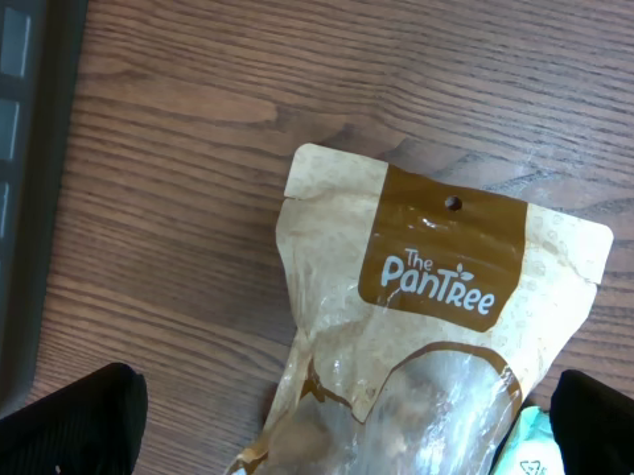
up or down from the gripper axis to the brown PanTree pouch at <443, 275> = down
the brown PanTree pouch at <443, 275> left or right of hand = right
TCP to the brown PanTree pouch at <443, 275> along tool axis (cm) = 8.6
